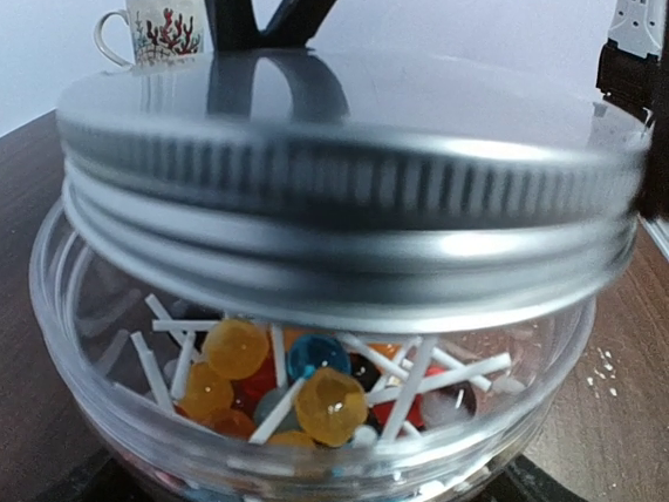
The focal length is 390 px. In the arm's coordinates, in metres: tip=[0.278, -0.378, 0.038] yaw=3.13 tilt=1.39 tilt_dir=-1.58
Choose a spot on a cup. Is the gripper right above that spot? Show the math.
Cup: at (165, 21)
Spot straight below the gripper: (308, 454)
Error right in the image ≈ -0.150 m
Error up in the image ≈ 0.379 m
Image right, in the arm's axes = (cos(yaw), sin(yaw)) = (cos(3.13), sin(3.13)) = (-1.000, 0.012)
Image up, in the arm's axes = (-sin(yaw), cos(yaw)) = (-0.012, -1.000)
Move = error right × image right + error up × image up = -0.150 × (-1.000, 0.012) + 0.379 × (-0.012, -1.000) = (0.145, -0.381) m
Goal = tip + move = (0.278, -0.378) + (0.145, -0.381) = (0.423, -0.759) m
Distance to move = √(0.145² + (-0.381)²) = 0.408 m
Lined up (within 0.02 m)? 0.408 ≥ 0.02, so no
